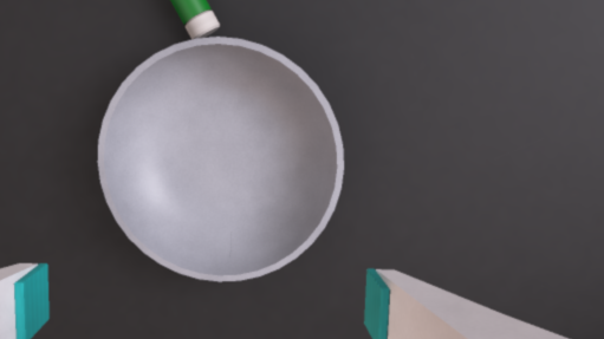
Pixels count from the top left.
Tell me how the hand must move, in its own frame, to be at point column 286, row 317. Give it in inches. Round it. Right: 1 inch; down: 2 inches; forward: 6 inches
Tell me how the hand must move, in its own frame, to be at point column 414, row 67. Give it in inches. Round it. Right: 4 inches; up: 3 inches; forward: 5 inches
Tell me how the hand must move, in its own frame, to be at point column 552, row 99. Give it in inches. Round it. Right: 6 inches; up: 2 inches; forward: 5 inches
How far vertically does the bowl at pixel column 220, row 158 sit from the gripper's forward line, in the gripper's own frame in inches? Round it. Up: 1 inch
